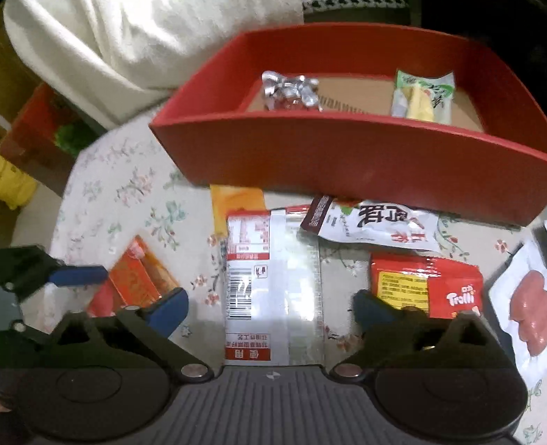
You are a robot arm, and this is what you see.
depth to the red box at pixel 343,161 ... 0.146 m.
the orange-red packet at pixel 141,276 camera depth ... 0.183 m.
measured depth of the red Trolli packet at pixel 427,283 ... 0.135 m.
lens-to-foil packet at pixel 291,91 distance ... 0.218 m.
the barcode at pixel 240,293 vs the yellow packet at pixel 237,203 farther ... The yellow packet.
the green packet at pixel 424,98 distance from lens ... 0.193 m.
camera-to-surface at 232,15 distance ... 0.219 m.
